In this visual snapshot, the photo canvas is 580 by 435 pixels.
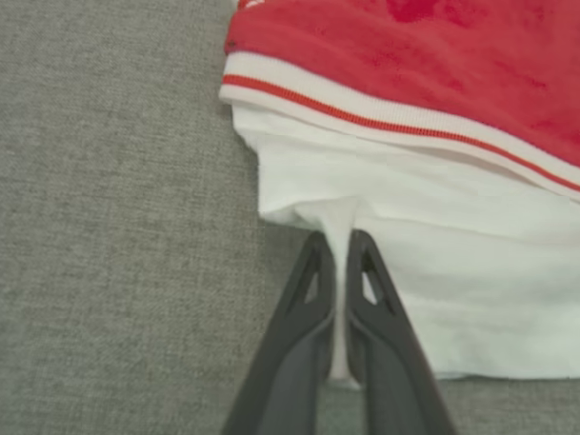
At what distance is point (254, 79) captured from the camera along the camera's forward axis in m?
0.147

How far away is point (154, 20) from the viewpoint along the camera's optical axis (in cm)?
17.4

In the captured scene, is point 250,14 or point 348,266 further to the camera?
point 250,14

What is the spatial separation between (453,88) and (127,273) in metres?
0.126

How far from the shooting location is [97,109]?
14.8cm

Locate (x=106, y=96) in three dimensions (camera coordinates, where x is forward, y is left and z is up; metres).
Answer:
(0.151, 0.058, 0.038)

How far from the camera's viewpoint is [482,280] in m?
0.130

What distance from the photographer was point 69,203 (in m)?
0.130

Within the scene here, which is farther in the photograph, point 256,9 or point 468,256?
point 256,9

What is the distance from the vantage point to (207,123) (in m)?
0.151

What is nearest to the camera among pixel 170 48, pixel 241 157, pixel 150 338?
pixel 150 338

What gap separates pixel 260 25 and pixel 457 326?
0.111 meters

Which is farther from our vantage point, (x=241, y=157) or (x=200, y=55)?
(x=200, y=55)

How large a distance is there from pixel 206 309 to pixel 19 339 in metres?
0.043

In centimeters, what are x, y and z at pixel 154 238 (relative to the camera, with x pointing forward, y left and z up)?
(12.8, 3.6, -0.6)

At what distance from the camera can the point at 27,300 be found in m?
0.116

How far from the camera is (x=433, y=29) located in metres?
0.189

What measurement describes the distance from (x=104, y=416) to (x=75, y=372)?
0.012 m

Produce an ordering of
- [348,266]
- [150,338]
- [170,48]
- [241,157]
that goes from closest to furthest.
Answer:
[348,266], [150,338], [241,157], [170,48]

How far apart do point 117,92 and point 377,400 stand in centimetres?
12.7

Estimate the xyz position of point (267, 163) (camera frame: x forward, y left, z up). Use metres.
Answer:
(0.136, 0.006, 0.016)

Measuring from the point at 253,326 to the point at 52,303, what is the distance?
0.049 m

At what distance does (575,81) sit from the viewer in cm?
17.8
